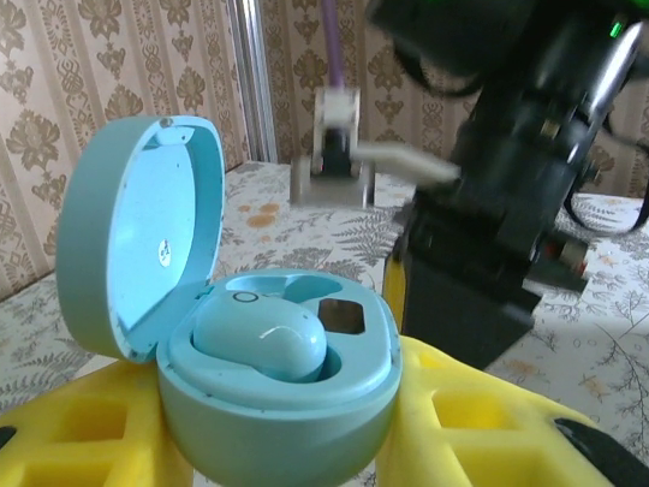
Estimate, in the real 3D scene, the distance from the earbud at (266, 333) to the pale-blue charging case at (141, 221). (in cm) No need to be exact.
roughly 3 centimetres
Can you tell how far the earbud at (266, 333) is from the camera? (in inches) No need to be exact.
roughly 3 inches
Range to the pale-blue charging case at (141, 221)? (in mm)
roughly 84 millimetres
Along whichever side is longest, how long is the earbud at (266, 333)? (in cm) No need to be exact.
roughly 2 centimetres
